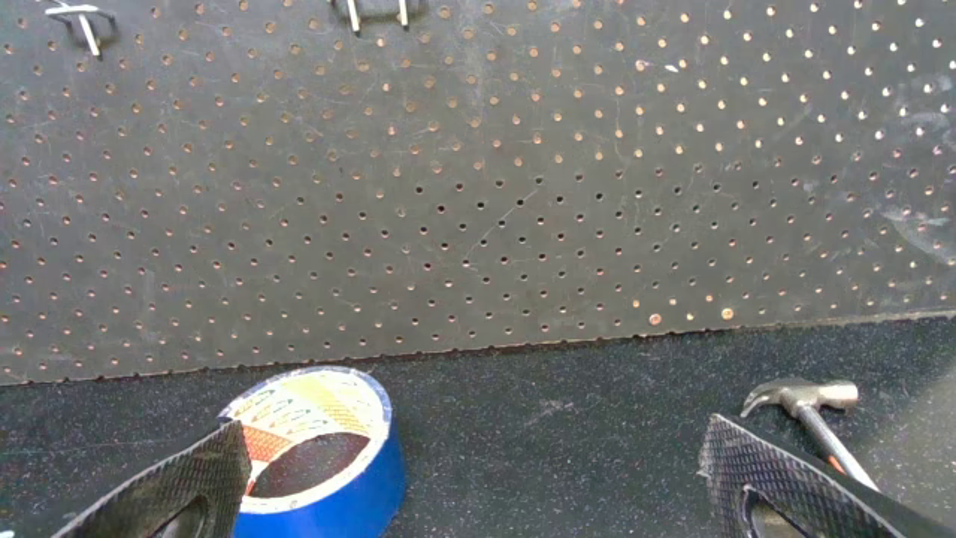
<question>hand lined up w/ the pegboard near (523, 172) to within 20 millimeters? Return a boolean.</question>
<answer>False</answer>
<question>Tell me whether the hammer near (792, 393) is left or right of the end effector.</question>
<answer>right</answer>
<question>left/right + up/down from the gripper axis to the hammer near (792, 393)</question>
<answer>Right by 178 millimeters, down by 118 millimeters</answer>
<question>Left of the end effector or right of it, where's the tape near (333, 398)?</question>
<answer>left</answer>
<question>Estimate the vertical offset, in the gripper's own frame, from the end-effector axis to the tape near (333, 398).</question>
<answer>Down by 115 millimeters</answer>
